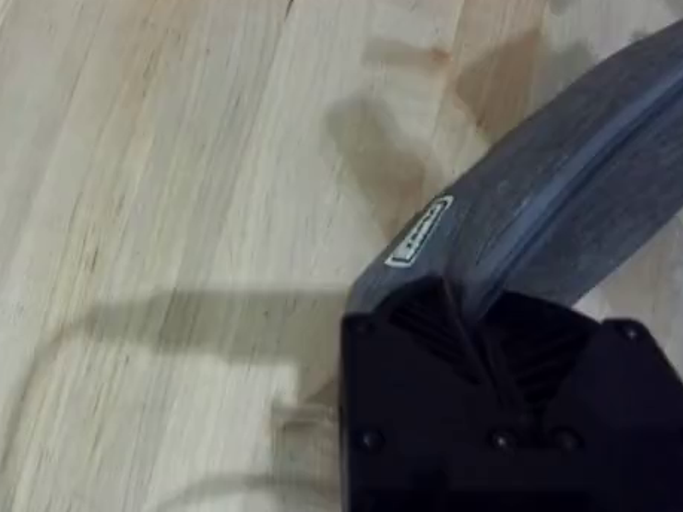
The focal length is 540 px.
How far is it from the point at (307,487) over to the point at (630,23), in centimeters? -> 30.5 centimeters
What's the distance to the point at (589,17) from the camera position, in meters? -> 0.310 meters
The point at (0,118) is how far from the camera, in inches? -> 10.5 inches
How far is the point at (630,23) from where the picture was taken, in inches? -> 12.3 inches
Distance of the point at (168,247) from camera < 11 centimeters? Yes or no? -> No
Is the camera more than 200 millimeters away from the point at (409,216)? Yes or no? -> Yes
